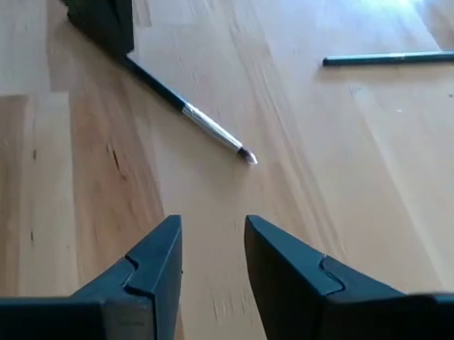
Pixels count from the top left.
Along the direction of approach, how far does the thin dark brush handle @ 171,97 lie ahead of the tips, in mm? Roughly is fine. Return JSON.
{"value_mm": 100}
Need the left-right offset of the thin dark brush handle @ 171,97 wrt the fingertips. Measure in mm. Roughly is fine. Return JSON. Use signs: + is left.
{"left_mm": 20}
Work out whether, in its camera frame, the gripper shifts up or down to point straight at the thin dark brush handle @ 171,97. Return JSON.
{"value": "up"}
